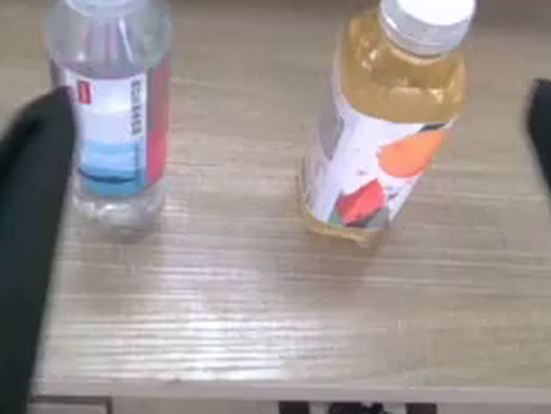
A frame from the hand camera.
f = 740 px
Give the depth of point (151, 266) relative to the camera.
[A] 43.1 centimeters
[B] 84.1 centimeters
A
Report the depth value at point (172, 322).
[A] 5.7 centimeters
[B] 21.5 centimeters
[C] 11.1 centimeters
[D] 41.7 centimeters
D
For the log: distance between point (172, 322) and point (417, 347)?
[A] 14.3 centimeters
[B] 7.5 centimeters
A
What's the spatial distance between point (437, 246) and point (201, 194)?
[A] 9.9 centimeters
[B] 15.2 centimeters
B
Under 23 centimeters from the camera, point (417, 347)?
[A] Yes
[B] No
B
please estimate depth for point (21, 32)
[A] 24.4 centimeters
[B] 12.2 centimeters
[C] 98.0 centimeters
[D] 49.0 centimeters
D
